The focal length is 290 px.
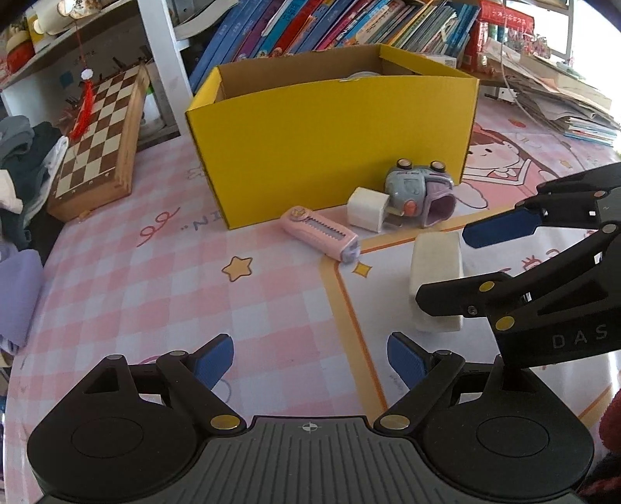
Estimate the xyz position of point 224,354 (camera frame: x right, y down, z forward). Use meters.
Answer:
(-0.040, 0.040, 0.124)

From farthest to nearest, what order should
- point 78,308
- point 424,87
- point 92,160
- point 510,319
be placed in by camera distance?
point 92,160, point 78,308, point 424,87, point 510,319

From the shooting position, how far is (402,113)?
0.196m

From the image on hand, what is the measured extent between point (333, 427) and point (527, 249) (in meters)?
0.246

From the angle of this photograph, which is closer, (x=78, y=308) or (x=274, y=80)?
(x=78, y=308)

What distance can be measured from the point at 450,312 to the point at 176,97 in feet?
1.620

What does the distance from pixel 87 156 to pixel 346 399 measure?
0.444 meters

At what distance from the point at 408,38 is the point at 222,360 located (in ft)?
2.135

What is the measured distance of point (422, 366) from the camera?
9.8 centimetres

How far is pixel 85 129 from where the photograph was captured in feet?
1.049

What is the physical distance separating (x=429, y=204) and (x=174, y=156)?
365mm

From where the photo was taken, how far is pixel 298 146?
0.675ft

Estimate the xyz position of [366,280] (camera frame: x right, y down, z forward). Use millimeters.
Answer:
(40, 9, 207)

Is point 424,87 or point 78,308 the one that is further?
point 78,308

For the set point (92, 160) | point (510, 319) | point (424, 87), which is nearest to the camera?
point (510, 319)

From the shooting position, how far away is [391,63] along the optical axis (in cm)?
30.3

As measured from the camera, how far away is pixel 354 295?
0.200 metres

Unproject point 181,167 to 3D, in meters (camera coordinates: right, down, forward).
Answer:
(-0.180, -0.138, 0.355)

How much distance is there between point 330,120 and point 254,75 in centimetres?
21.6

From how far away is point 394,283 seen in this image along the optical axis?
20.3 centimetres

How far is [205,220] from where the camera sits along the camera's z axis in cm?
27.2

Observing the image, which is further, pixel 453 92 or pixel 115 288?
pixel 115 288

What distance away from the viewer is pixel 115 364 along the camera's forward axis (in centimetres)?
7.8
